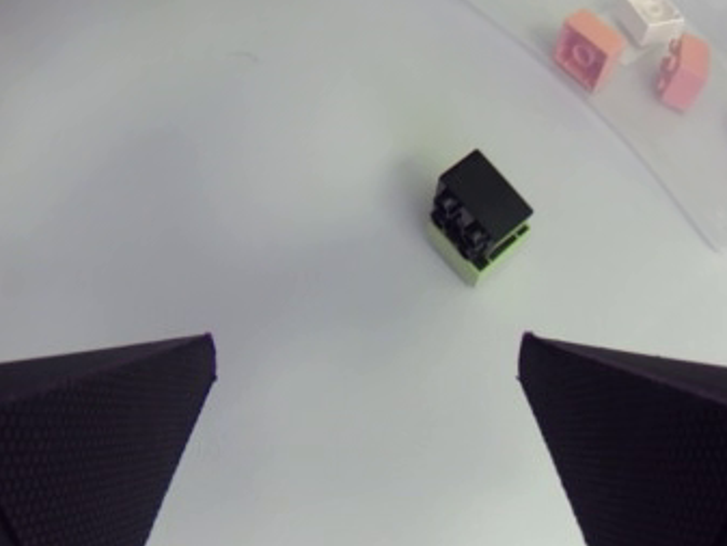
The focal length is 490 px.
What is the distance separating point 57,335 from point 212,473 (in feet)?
0.373

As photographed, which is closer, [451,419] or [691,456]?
[691,456]

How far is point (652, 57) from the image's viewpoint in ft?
0.794

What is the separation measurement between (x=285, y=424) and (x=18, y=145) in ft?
0.867

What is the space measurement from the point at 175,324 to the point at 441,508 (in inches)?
5.69

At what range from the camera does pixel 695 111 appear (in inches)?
8.99

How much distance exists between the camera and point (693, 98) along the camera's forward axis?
217mm

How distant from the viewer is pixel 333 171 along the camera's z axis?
23.8 centimetres

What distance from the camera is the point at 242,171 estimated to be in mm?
244

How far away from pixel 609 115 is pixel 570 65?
0.117ft

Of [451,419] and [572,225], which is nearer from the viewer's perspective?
[451,419]

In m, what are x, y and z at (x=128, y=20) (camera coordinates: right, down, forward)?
(-0.176, -0.182, 0.298)

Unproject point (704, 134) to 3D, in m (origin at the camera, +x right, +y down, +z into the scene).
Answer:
(0.195, -0.074, 0.223)

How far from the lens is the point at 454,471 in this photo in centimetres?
19.0

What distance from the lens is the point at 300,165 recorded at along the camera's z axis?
241 millimetres

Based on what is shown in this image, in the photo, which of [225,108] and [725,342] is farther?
[225,108]

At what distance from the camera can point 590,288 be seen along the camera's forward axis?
0.207 metres
